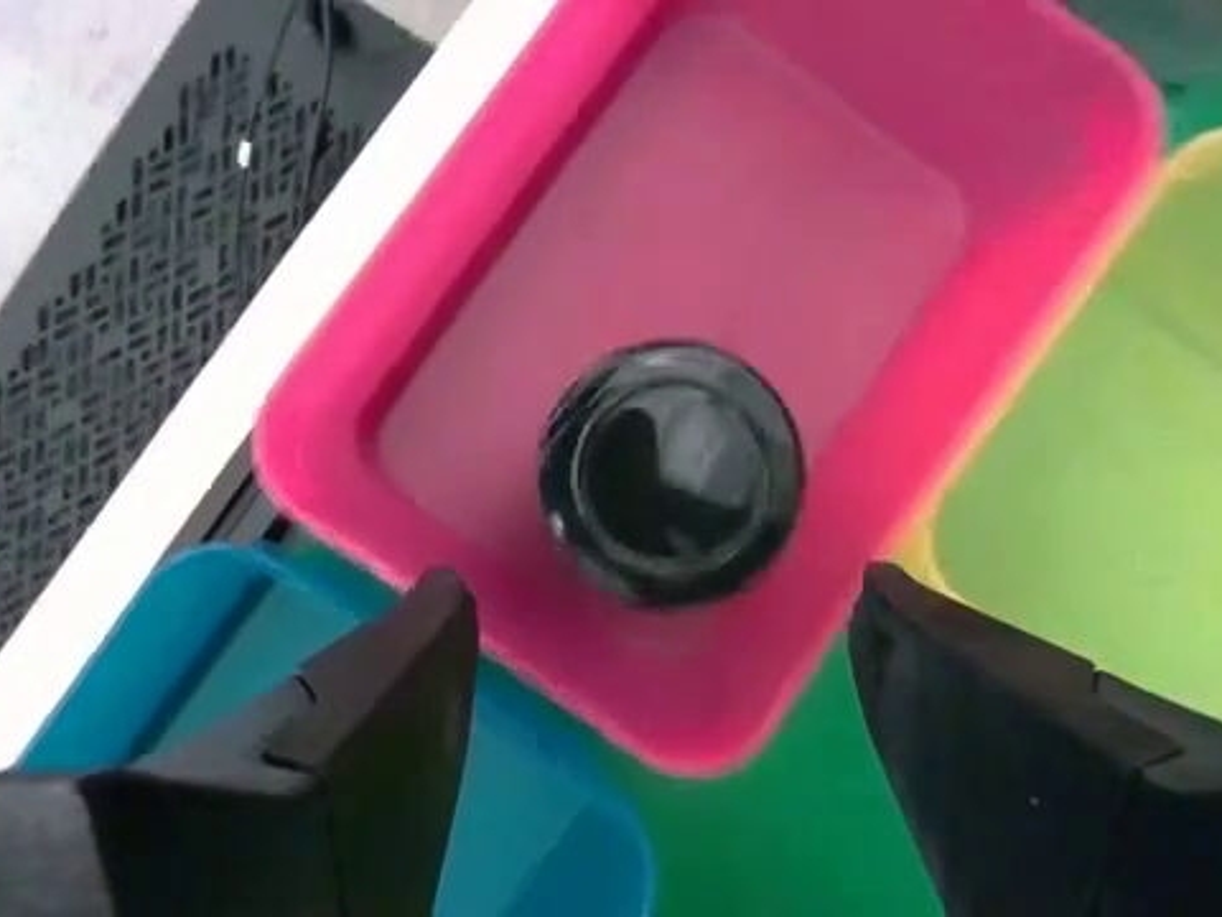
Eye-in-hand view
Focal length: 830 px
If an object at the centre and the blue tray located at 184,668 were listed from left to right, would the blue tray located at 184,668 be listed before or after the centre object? before
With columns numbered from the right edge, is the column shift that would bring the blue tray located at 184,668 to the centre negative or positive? negative
